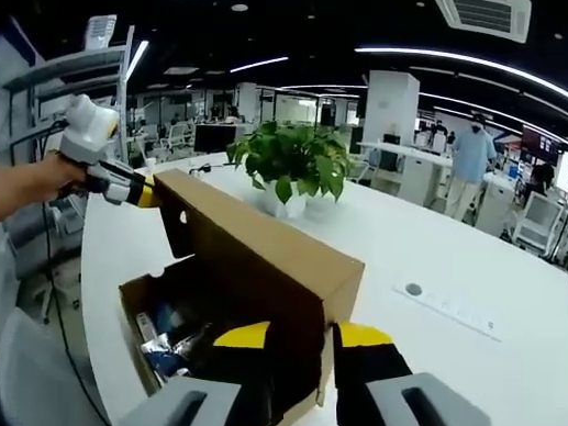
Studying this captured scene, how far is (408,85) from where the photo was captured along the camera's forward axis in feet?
14.064

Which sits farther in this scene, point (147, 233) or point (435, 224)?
point (435, 224)

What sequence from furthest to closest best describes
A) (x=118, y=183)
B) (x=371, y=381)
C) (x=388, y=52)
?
(x=388, y=52) → (x=118, y=183) → (x=371, y=381)

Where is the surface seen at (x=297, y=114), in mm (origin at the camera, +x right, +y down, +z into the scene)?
(321, -2667, 5876)

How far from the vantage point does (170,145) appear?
4773 mm

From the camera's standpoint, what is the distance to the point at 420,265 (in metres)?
0.513

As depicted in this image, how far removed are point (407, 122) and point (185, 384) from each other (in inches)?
235.26

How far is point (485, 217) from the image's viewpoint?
2.012 metres

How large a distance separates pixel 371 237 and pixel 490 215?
2.550 meters

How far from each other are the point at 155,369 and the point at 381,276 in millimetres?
474

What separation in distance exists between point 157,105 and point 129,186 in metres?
6.893

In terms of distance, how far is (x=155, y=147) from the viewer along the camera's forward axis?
490.4 centimetres

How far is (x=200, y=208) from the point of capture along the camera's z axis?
0.188 meters

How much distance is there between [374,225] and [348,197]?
0.834 feet

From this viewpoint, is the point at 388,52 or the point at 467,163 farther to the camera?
the point at 388,52

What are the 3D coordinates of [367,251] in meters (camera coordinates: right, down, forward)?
(0.217, 0.101, 0.571)

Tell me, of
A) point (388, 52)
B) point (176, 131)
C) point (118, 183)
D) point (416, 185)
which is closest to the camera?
point (118, 183)

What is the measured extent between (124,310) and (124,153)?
200.5 centimetres

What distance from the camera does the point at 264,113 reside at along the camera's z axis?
6028 mm

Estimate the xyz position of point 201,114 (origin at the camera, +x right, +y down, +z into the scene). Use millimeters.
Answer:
(-2452, -2885, 6080)

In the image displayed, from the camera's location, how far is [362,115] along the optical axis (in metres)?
5.483

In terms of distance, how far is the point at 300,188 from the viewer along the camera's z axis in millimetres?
621

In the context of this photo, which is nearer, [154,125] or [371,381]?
[371,381]
